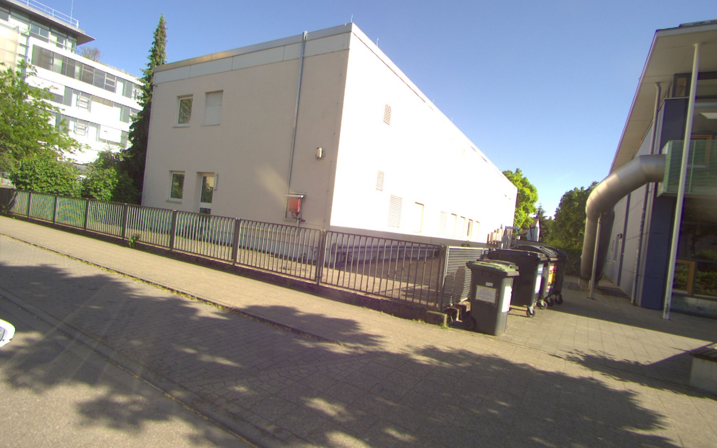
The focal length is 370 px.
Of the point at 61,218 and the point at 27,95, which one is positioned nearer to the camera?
the point at 61,218

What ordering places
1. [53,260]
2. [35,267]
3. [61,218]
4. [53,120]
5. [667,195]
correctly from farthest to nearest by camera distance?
1. [53,120]
2. [61,218]
3. [667,195]
4. [53,260]
5. [35,267]

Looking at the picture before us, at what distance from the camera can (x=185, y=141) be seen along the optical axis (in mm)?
17960

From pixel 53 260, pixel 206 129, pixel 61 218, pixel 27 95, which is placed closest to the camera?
pixel 53 260

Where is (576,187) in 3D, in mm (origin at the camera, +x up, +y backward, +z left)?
(4553, -37214, -21877)

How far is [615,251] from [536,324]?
1885cm

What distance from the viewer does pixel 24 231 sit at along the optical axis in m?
11.9

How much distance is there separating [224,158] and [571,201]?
34.4m

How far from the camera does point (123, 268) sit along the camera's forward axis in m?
7.67

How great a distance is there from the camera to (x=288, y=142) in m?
14.5

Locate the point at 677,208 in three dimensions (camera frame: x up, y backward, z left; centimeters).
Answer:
(73, -1114, -960)

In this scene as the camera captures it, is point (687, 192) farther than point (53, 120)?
No

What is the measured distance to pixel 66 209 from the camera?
43.8ft

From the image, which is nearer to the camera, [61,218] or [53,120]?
[61,218]

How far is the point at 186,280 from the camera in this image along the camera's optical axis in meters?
7.18

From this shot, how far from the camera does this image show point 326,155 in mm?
13454

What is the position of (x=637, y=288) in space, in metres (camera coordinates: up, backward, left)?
(-1.65, -11.59, -8.71)

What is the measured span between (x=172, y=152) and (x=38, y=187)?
220 inches

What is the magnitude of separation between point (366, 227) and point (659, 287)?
9.81 metres

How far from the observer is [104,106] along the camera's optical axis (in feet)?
156

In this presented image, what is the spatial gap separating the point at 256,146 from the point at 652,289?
14619 mm

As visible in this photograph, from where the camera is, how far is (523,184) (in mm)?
60589

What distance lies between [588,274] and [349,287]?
36.1 feet
